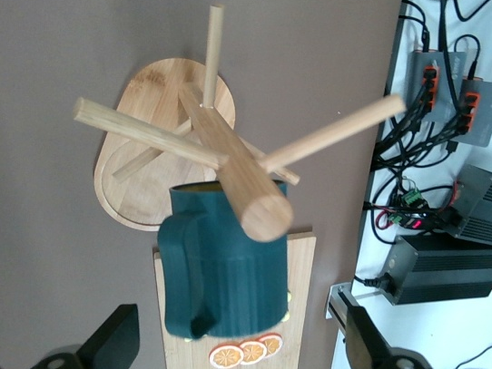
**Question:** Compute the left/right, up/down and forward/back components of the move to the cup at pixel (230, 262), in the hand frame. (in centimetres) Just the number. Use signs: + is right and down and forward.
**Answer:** (-1.0, -1.7, +4.8)

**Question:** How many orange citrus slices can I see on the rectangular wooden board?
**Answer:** There are three orange citrus slices on the board.

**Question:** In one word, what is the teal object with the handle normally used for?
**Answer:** Drinking

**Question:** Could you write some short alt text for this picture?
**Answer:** A teal mug by a wooden stand with pegs on a grey-brown table, with black cables and electronic boxes off to the right.

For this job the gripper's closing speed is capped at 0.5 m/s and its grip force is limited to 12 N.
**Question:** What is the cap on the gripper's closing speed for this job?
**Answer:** The gripper's closing speed is capped at 0.5 m/s.

